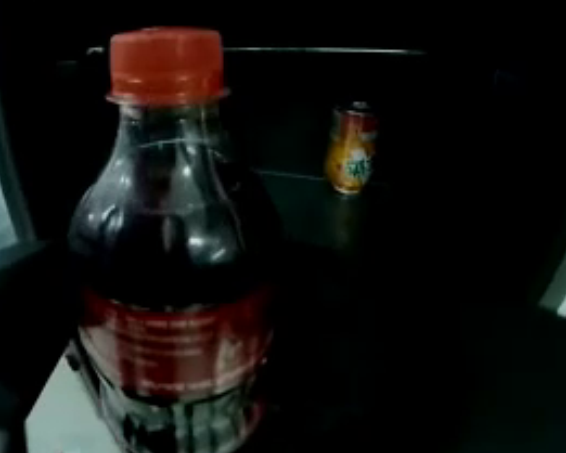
Range to the spot at pixel (181, 85)?
Approximately 6.2 cm.
is the camera less than 50 cm away from the orange can at (352, 150)
Yes.
nearer the camera? the spot at pixel (133, 369) or the spot at pixel (135, 124)
The spot at pixel (135, 124).
